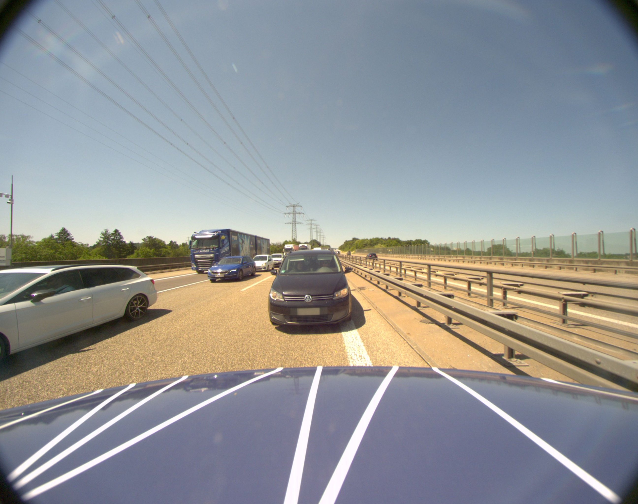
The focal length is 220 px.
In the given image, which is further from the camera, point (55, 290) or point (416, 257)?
point (416, 257)

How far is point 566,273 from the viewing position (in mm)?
20154

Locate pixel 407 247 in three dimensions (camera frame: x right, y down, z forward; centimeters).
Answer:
(2471, -183, 6327)

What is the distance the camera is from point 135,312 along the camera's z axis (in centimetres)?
540

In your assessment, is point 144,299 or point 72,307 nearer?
point 72,307

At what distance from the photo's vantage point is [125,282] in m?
5.35

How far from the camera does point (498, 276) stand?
16317mm

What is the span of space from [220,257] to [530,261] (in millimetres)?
32986

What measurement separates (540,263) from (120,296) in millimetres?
32677

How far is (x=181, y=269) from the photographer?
24714mm

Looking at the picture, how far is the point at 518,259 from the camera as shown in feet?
89.1

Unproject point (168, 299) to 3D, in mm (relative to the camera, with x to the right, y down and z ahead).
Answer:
(-5954, 1751, 8768)

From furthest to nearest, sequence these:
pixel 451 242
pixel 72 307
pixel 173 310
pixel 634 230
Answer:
1. pixel 451 242
2. pixel 634 230
3. pixel 173 310
4. pixel 72 307

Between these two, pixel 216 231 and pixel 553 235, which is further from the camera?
pixel 553 235

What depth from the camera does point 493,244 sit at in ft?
103

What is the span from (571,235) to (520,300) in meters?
24.8

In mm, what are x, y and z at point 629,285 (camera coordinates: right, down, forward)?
(17306, 1712, 12527)

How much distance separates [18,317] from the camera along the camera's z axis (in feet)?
11.0

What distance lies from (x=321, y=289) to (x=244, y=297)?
5171 millimetres

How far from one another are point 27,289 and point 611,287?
70.9 ft

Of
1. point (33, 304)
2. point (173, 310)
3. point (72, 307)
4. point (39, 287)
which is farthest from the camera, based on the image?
point (173, 310)

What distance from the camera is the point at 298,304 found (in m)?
4.11

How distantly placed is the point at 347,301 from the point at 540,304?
4.34 m
